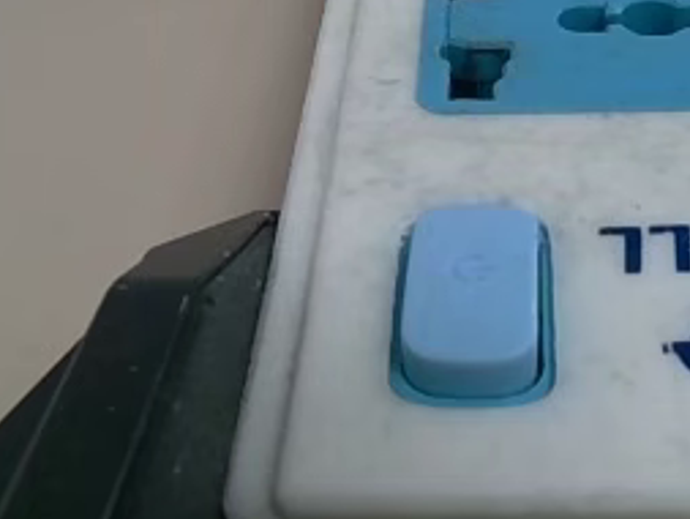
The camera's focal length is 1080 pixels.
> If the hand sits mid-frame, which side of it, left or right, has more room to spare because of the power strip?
Left.
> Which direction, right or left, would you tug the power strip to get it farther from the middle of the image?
Right.
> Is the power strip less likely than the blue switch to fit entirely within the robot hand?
Yes.
